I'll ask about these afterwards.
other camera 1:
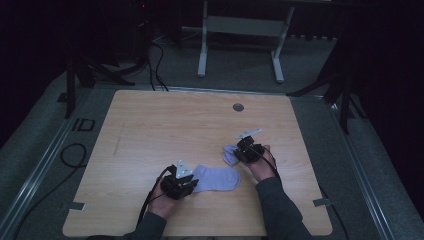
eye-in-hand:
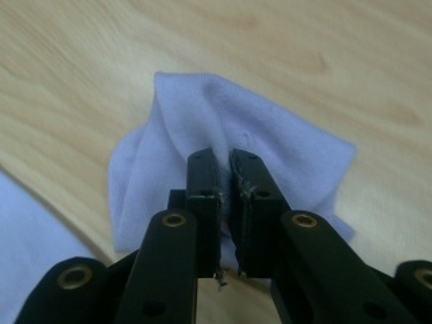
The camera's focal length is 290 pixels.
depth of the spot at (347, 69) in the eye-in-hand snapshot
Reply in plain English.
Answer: Looks like 0.154 m.
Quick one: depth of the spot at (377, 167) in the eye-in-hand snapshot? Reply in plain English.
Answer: Depth: 0.139 m.
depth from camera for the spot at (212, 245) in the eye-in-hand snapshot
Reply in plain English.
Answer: 0.075 m.
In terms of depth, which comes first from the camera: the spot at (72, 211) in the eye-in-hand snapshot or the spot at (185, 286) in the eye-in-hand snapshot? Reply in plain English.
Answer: The spot at (185, 286) in the eye-in-hand snapshot is closest.
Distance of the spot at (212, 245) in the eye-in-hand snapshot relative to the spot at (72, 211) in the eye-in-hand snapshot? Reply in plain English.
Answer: They're about 0.073 m apart.
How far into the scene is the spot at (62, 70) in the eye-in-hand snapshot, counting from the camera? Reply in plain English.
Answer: That's 0.136 m.
